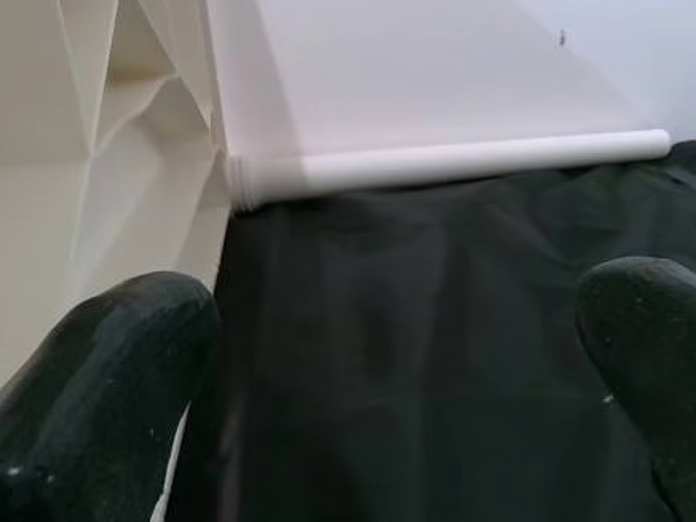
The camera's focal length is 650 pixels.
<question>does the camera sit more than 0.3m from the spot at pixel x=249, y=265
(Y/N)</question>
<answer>Y</answer>
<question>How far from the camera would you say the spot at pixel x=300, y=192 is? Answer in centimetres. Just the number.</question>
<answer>54.7</answer>
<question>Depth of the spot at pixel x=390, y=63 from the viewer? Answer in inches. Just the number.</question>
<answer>20.9</answer>
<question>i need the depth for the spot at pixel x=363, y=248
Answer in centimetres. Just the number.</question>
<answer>42.8</answer>
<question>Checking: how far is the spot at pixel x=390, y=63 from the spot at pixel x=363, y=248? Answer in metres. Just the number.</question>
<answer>0.188</answer>
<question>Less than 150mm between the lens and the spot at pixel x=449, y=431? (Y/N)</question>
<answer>N</answer>
